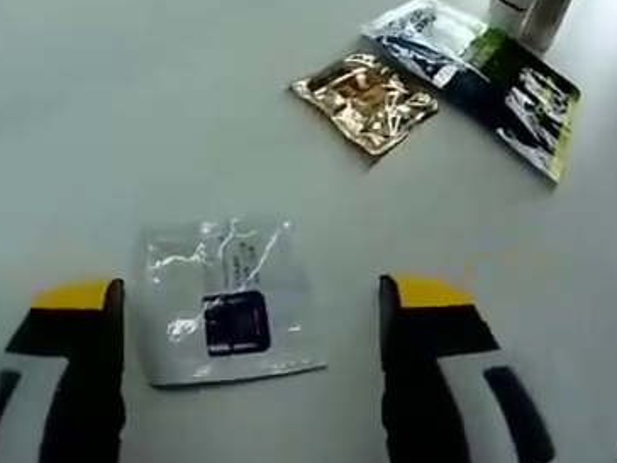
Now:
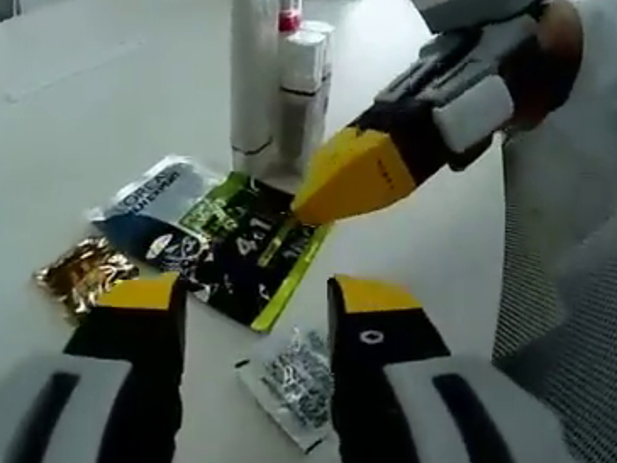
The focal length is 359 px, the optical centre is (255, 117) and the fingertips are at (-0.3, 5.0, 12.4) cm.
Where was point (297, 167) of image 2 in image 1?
[544, 34]
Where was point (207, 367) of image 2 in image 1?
[511, 208]
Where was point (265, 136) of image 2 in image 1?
out of view
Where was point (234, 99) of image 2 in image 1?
out of view
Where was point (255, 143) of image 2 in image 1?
[526, 2]
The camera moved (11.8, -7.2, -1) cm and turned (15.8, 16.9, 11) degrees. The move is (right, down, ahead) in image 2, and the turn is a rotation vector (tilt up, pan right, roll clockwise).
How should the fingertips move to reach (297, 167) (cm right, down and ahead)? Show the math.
Match in image 1: (544, 34)
Lens distortion: too large to triangulate
Depth by eye ≈ 30.0 cm
Right of the camera = (x - centre x) · depth / focal length = (297 - 255) · 30.0 / 359 = 3.5 cm
Down from the camera = (y - centre y) · depth / focal length = (167 - 117) · 30.0 / 359 = 4.2 cm
Offset = (right, down, depth) - fingertips = (3.5, 4.2, 30.0) - (-0.3, 5.0, 12.4) = (3.8, -0.8, 17.6) cm
Between the fingers? no
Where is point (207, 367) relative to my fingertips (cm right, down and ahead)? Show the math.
Match in image 1: (511, 208)
Lens distortion: too large to triangulate
Depth by eye ≈ 16.1 cm
Right of the camera ≈ -2.6 cm
Down from the camera ≈ 13.7 cm
Offset = (right, down, depth) - fingertips = (-2.6, 13.7, 16.1) - (-0.3, 5.0, 12.4) = (-2.3, 8.7, 3.7) cm
Between the fingers? no
